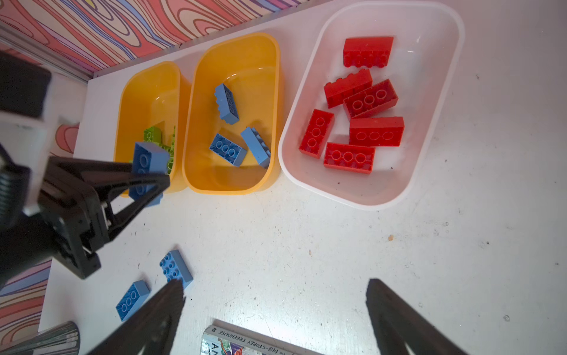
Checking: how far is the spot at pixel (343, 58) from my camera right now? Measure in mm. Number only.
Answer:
321
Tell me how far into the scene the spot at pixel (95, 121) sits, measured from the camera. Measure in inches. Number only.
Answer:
22.2
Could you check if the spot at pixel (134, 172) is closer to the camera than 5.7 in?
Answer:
no
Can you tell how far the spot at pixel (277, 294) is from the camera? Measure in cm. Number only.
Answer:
30.3
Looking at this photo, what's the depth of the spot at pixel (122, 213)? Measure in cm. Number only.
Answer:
20.2
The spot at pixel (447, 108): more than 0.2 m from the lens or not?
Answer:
yes
